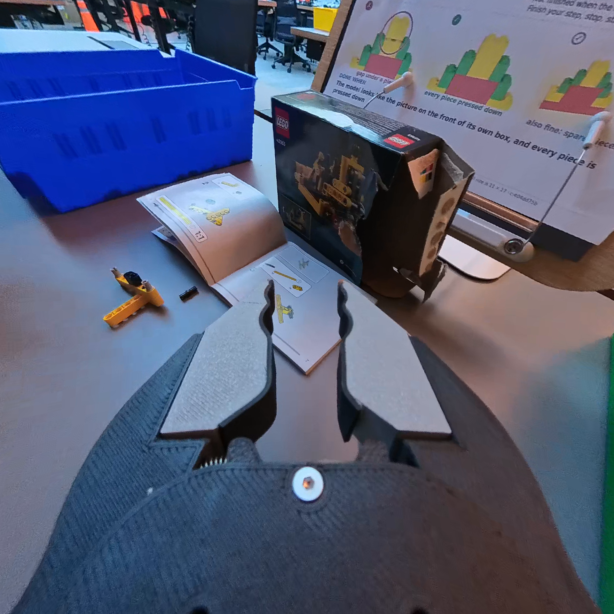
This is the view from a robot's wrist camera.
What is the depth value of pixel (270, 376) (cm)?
About 7.7 cm from the camera.
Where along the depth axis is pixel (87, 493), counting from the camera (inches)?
Around 2.0 in.
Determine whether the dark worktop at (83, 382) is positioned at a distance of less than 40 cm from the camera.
yes
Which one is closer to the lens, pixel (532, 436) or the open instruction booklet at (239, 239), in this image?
Pixel (532, 436).
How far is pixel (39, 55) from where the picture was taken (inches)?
It's about 13.1 in away.
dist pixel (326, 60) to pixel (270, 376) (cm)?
Around 34.7 cm.
